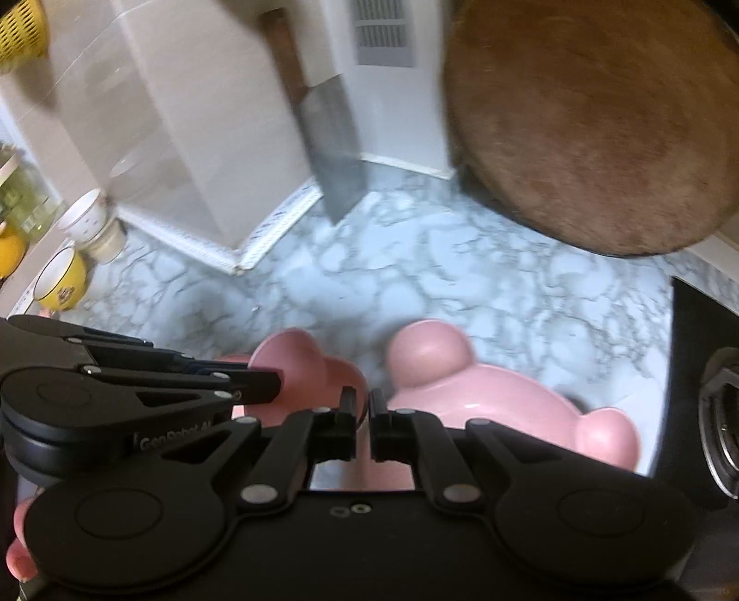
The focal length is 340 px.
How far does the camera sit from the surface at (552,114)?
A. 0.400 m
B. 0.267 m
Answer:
B
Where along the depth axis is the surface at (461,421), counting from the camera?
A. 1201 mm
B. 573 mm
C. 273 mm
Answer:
C
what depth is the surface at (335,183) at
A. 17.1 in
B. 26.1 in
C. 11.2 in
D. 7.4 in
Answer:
A
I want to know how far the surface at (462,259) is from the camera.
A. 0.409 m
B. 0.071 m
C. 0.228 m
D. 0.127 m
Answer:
A
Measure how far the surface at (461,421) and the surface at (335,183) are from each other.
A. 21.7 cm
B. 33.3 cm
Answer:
B
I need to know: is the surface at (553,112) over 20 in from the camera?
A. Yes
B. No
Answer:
B
